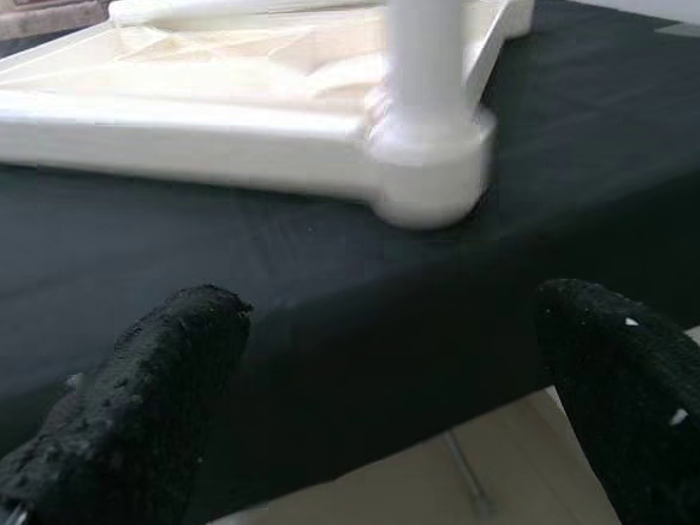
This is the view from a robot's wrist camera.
Which is farther away in this picture, the point at 644,342 or the point at 521,70? The point at 521,70
Find the depth of the point at 123,375. Use inches. 2.6 inches
Let me know the depth of the point at 285,336. Use inches. 8.5 inches
What's the depth to the point at 454,25 in inches? 7.6 inches
Between the point at 454,25 and the point at 292,270, how far is it in inches? 5.0 inches
